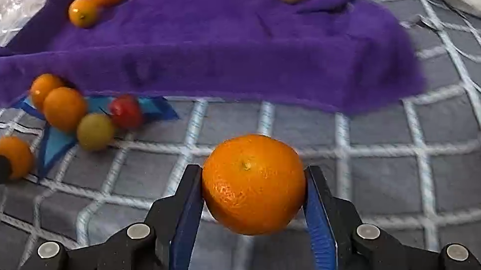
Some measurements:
How far would I have to move to get from the mandarin seen at (253, 175) to the purple towel seen at (196, 27) in a straight line, in cm?
=> about 17.4 cm
Ignore everything else; how wide is the mandarin seen at (253, 175), in cm?
=> about 3.7 cm
